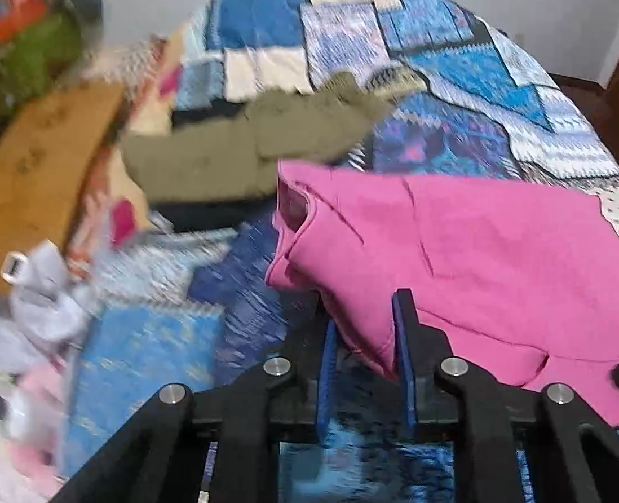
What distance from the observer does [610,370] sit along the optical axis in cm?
14.2

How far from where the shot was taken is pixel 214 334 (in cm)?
28.3

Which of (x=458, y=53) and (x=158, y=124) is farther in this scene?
(x=458, y=53)

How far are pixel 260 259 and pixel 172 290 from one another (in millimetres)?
104

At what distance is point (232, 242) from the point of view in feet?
1.151

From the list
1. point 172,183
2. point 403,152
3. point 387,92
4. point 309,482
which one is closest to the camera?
point 309,482

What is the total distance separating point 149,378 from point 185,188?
215 mm

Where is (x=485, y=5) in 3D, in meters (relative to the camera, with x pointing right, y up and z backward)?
(0.831, 1.213, -1.232)

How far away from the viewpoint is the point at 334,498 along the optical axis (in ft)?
0.442

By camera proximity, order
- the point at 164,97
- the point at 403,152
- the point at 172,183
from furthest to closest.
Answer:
the point at 164,97 > the point at 172,183 > the point at 403,152

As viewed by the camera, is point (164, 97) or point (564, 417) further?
point (164, 97)

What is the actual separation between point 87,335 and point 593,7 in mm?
2522

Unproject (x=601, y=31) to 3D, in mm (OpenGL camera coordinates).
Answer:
(1784, 1355, -1247)

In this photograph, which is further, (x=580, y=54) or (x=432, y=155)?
(x=580, y=54)

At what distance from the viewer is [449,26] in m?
0.581

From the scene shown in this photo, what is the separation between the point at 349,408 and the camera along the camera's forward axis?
6.82 inches

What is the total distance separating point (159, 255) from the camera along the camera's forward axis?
14.04 inches

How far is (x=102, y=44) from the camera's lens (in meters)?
1.232

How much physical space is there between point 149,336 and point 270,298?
0.137 m

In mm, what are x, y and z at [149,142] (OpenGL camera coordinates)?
(-222, 139, -418)

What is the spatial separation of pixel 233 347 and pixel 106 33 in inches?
67.23

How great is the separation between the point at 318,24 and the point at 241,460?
29.82 inches

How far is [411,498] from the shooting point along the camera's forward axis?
0.417 ft
